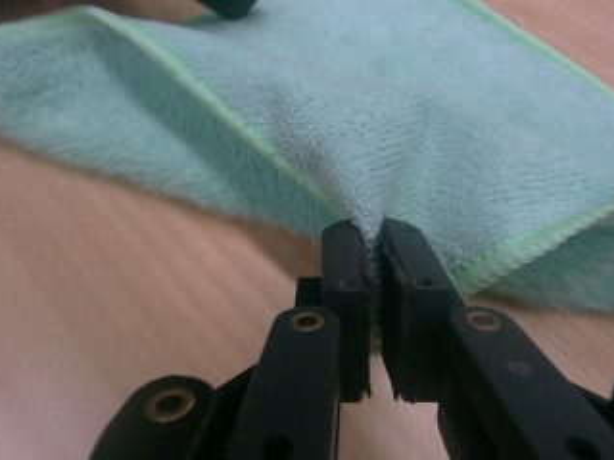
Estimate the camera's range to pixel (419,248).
Around 9.0 cm.
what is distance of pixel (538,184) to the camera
Around 13.5 cm.
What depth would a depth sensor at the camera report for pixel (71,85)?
Around 18.6 cm.
